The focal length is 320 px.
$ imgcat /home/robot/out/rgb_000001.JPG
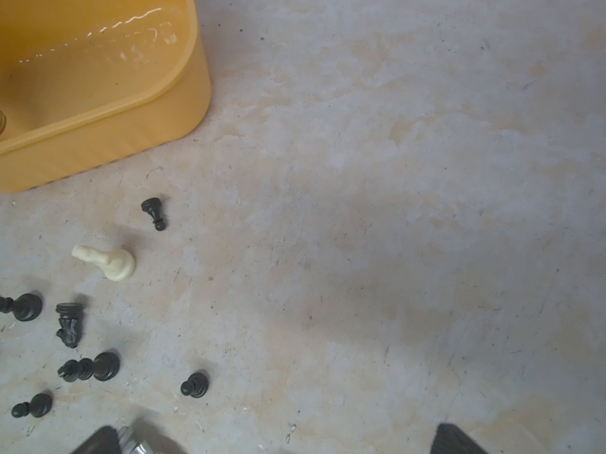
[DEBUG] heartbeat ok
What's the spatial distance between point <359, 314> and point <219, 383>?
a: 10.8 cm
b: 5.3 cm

a

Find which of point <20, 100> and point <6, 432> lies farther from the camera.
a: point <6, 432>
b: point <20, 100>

b

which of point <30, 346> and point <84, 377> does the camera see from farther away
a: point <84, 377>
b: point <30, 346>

b

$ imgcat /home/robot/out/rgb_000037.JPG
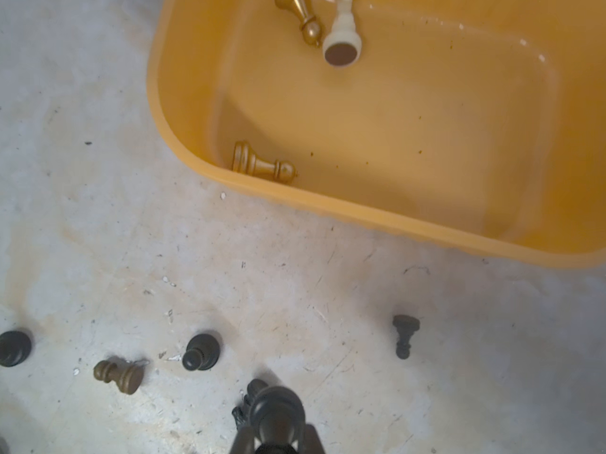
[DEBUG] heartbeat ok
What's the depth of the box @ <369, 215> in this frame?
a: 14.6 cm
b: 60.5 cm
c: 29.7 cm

a

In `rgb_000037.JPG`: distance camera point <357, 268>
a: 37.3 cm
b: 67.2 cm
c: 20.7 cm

c

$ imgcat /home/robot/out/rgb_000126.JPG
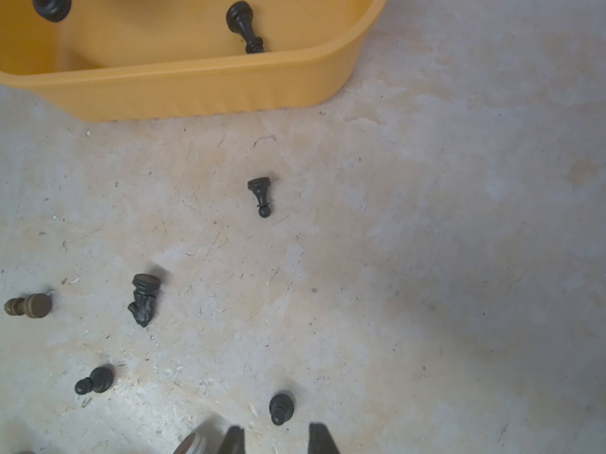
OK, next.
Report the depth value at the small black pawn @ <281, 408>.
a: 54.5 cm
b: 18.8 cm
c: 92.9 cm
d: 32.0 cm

b

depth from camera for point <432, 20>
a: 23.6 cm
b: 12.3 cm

a

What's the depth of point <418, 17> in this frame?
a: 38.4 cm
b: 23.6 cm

b

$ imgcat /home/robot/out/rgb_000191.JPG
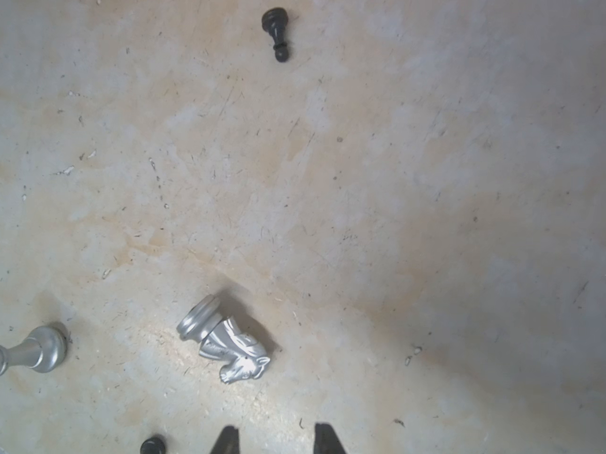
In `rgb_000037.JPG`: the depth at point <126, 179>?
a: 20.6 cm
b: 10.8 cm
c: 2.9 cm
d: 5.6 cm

a

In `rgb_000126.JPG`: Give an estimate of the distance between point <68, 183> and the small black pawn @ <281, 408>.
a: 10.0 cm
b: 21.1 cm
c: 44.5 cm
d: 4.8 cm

b

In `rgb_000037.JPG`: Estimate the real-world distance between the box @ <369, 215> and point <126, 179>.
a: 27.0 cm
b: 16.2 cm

b

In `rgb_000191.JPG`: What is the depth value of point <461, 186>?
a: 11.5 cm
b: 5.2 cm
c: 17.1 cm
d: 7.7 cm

c

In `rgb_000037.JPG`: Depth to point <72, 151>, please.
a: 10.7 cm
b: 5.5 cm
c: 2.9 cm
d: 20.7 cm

d

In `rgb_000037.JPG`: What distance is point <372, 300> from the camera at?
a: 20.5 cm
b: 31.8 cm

a

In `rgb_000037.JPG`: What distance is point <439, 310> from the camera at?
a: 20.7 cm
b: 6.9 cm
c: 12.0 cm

a

